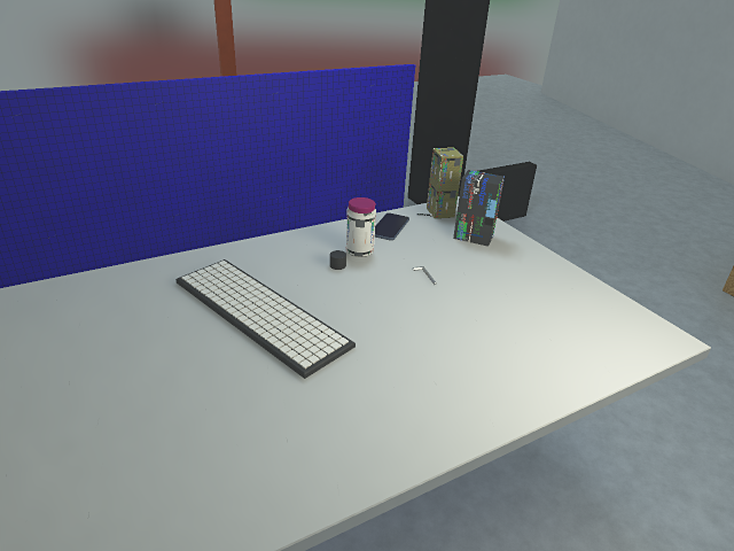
Input: what depth is the phone at [390, 226] at
Output: The depth is 1.50 m.
Input: What's the range from the camera to the box at [444, 183]?
Output: About 1.52 m from the camera.
Input: The box at [444, 183] and the phone at [390, 226]: distance?
Output: ~0.20 m
Input: Estimate depth: point [111, 118].
Output: About 1.43 m from the camera.
